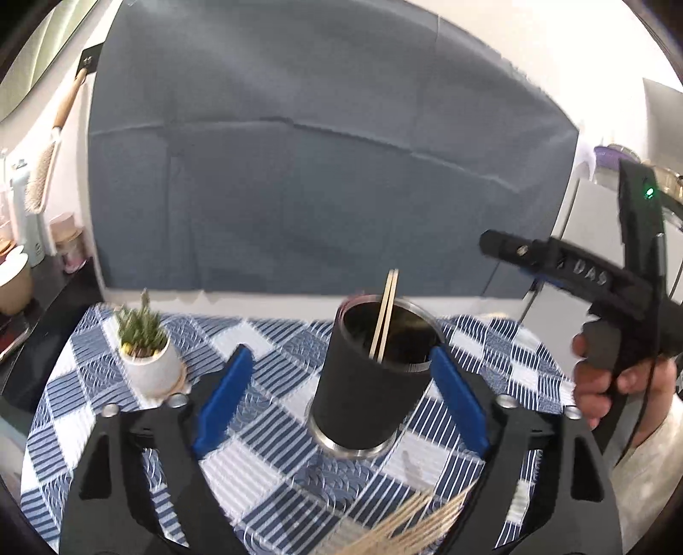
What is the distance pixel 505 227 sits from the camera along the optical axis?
55.7 cm

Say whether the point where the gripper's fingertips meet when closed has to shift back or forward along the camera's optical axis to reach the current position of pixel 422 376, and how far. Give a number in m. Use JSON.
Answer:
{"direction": "forward", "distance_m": 0.062}

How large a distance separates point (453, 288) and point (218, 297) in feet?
1.766

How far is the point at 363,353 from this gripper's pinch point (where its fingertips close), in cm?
6.6

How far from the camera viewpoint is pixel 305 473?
0.226 metres

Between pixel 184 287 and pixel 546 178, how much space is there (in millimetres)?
909

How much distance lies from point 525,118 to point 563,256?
575mm

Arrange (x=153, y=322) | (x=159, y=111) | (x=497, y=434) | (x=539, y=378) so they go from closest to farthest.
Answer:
(x=497, y=434)
(x=153, y=322)
(x=159, y=111)
(x=539, y=378)

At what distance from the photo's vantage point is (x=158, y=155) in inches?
12.03

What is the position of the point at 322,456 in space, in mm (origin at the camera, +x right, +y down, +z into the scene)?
(-20, 202, 249)

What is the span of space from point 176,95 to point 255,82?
0.417ft

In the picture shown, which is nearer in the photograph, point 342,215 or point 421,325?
point 421,325

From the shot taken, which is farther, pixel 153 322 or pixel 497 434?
pixel 153 322

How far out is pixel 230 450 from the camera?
0.744 ft

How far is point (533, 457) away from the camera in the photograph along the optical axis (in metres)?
0.250

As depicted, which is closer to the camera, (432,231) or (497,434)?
(497,434)

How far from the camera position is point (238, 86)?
290 millimetres

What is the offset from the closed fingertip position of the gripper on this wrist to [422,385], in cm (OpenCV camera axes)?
(7.0, 5.7, 7.4)

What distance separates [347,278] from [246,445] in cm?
35.6

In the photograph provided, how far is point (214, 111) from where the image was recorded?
300mm

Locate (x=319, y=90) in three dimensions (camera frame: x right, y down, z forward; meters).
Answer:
(-0.032, -0.286, 0.325)

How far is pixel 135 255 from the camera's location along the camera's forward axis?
373mm

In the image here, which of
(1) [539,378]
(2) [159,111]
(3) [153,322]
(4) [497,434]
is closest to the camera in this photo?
(4) [497,434]

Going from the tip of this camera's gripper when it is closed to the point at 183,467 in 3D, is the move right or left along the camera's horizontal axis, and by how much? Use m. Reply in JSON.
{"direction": "left", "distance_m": 0.041}

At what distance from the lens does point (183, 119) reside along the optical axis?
29.1 cm

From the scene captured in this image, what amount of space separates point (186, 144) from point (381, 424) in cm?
45.2

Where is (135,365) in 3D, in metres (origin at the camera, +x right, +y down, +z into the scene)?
(-0.226, 0.096, 0.211)
